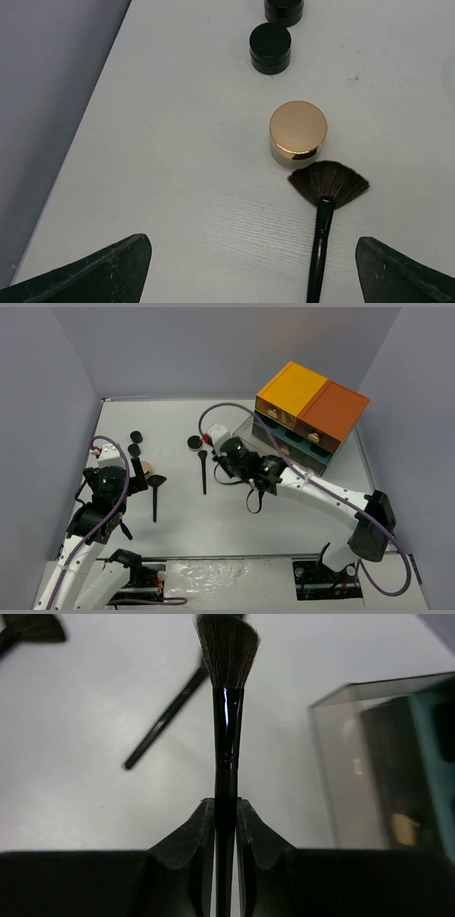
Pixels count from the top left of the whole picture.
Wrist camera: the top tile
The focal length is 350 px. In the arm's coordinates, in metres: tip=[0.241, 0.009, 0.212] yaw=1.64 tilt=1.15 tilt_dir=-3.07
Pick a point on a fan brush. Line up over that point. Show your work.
Fan brush: pixel (330, 181)
Going straight down, the gripper lands at: (262, 273)
Gap right in the picture ≈ 0.068 m
Gap up in the picture ≈ 0.090 m
Picture right, in the arm's axes = (cos(yaw), sin(yaw)) = (cos(1.64), sin(1.64)) = (-0.069, 0.998)
Picture up, in the arm's axes = (-sin(yaw), cos(yaw)) = (-0.998, -0.069)
Move = gap right · picture right + gap up · picture up = 0.068 · (-0.069, 0.998) + 0.090 · (-0.998, -0.069) = (-0.095, 0.062) m
New position = tip + move = (0.241, 0.009) + (-0.095, 0.062) = (0.146, 0.071) m
Length of the move = √((-0.095)² + 0.062²) = 0.113 m
Lined up to begin with (within 0.02 m)? 0.113 ≥ 0.02, so no
